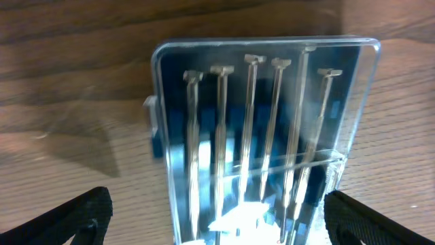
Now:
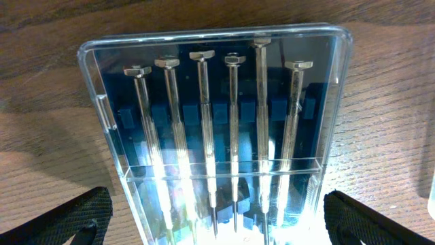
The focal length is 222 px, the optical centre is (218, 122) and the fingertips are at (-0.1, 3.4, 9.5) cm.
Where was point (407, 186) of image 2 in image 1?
[428, 187]
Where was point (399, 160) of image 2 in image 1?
[424, 162]
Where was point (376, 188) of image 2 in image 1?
[401, 187]
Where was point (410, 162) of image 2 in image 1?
[433, 164]
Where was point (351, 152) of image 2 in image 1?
[383, 152]
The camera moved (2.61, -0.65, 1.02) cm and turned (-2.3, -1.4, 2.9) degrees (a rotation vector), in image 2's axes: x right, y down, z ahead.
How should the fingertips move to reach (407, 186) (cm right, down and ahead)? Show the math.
Match in image 1: (428, 187)
Lens distortion: small
With the camera's turn undone = (428, 187) rotated by (2.3, 1.4, -2.9) degrees = (439, 168)
Parallax in x = 439 − 407 = 32 px
Pixels from centre = 439 − 218 = 221 px
Depth = (focal length × move right − pixels from centre × move ahead) ÷ parallax = (222 × 2.61 − 221 × 1.02) ÷ 32 = (579.42 − 225.42) ÷ 32 = 354 ÷ 32 = 11.1 cm
Right of the camera = (x − centre x) × depth ÷ focal length = (407 − 218) × 11.1 ÷ 222 = 9.5 cm
Down from the camera = (y − centre y) × depth ÷ focal length = (186 − 122) × 11.1 ÷ 222 = 3.2 cm
From the fingertips = (right, down, depth) − fingertips = (9.5, 3.2, 11.1) − (-0.1, 3.4, 9.5) = (9.6, -0.2, 1.6) cm
Would the fingertips close on that exact spot? no
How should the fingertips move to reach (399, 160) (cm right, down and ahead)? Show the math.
Match in image 1: (424, 162)
Lens distortion: small
With the camera's turn undone = (424, 162) rotated by (2.3, 1.4, -2.9) degrees = (435, 143)
Parallax in x = 435 − 399 = 36 px
Pixels from centre = 435 − 218 = 217 px
Depth = (focal length × move right − pixels from centre × move ahead) ÷ parallax = (222 × 2.61 − 217 × 1.02) ÷ 36 = (579.42 − 221.34) ÷ 36 = 358.08 ÷ 36 = 9.9 cm
Right of the camera = (x − centre x) × depth ÷ focal length = (399 − 218) × 9.9 ÷ 222 = 8.1 cm
Down from the camera = (y − centre y) × depth ÷ focal length = (160 − 122) × 9.9 ÷ 222 = 1.7 cm
From the fingertips = (right, down, depth) − fingertips = (8.1, 1.7, 9.9) − (-0.1, 3.4, 9.5) = (8.2, -1.7, 0.4) cm
Would the fingertips close on that exact spot? no
